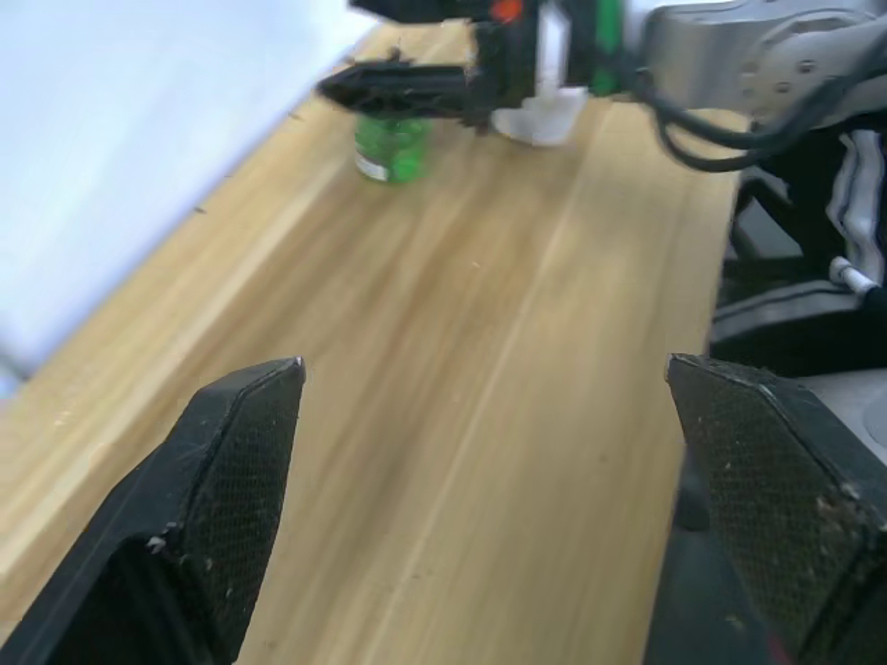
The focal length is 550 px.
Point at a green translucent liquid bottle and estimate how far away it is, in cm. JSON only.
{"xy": [392, 146], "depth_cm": 31.2}
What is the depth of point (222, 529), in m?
0.066
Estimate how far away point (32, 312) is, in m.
0.245
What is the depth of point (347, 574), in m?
0.221
